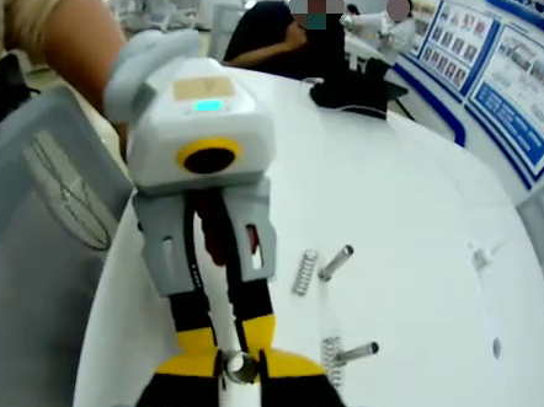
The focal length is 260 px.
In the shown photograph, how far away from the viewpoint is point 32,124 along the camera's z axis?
15.9cm

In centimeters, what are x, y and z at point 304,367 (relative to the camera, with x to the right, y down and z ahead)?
(1.3, 5.8, 7.9)

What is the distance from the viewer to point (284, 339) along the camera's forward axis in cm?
22.0

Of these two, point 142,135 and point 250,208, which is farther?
point 250,208

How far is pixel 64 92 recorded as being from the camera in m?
0.182

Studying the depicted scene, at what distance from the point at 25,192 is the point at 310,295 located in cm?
31.7

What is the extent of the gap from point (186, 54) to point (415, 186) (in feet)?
1.604

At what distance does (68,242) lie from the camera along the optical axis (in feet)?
0.763

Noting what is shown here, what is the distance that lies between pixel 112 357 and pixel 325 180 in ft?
1.178

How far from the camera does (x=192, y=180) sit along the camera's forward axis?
130 millimetres

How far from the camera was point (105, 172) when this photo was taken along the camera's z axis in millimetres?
251

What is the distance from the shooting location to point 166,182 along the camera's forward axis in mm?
126

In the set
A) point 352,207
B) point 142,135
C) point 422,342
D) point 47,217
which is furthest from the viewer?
point 352,207

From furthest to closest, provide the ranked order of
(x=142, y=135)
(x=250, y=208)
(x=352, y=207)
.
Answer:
(x=352, y=207) → (x=250, y=208) → (x=142, y=135)

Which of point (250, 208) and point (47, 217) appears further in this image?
point (47, 217)

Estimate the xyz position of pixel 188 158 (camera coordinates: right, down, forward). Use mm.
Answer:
(-34, -20, 104)

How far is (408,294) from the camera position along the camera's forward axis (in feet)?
0.959

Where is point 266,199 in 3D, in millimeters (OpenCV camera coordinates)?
(-3, -2, 161)

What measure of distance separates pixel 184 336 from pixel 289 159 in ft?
1.062

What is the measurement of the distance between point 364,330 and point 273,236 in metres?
0.180

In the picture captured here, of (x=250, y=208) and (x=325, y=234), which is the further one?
(x=325, y=234)

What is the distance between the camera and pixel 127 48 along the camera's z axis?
96mm

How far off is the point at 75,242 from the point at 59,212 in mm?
45
